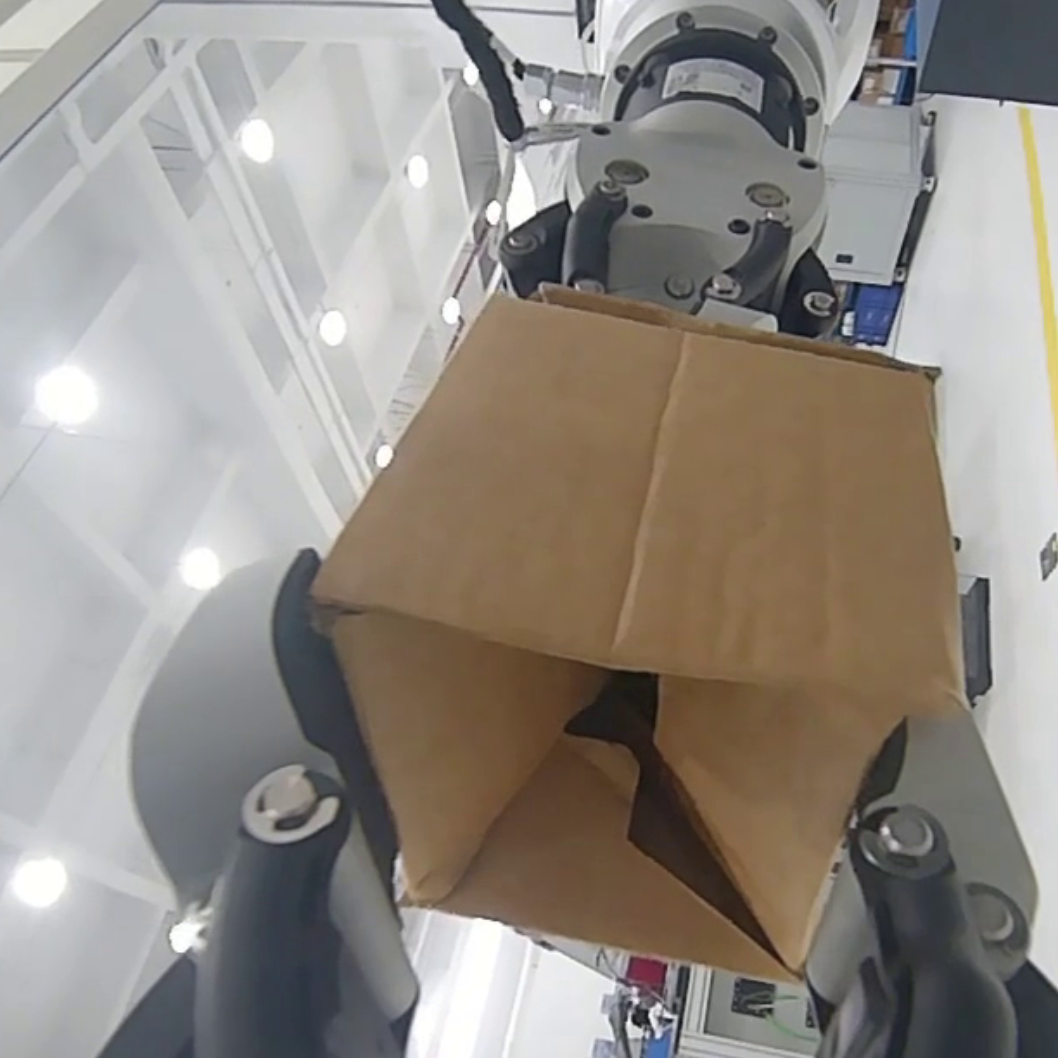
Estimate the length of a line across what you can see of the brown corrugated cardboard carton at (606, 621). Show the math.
Real span ≈ 7.8 cm
Edge pixels: (328, 562), (962, 697)
Span in pixels = sqrt((962 - 328)^2 + (697 - 562)^2) = 648 px
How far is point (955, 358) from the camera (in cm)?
416.6
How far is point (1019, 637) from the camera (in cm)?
278.5
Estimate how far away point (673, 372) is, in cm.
12.9
